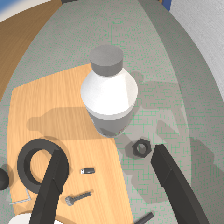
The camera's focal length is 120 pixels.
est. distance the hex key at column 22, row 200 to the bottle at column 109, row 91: 11.6 inches
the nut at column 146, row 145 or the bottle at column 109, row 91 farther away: the nut
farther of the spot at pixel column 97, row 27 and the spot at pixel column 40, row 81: the spot at pixel column 97, row 27
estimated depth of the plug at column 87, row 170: 8.2 inches
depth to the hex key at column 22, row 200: 6.9 inches
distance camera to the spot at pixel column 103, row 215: 7.1 inches
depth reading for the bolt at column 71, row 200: 7.1 inches
